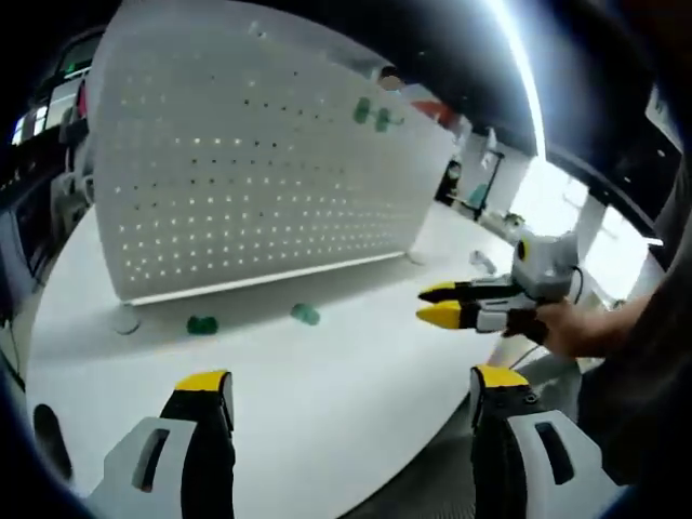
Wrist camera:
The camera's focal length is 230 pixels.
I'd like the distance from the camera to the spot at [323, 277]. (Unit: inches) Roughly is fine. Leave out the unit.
18
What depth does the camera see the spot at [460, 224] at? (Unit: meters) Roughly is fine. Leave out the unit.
1.42
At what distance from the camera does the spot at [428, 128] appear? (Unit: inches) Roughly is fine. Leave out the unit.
17
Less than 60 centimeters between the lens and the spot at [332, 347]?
yes
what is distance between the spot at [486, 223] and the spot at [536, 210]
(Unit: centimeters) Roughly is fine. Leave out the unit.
205
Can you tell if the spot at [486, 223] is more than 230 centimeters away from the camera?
yes
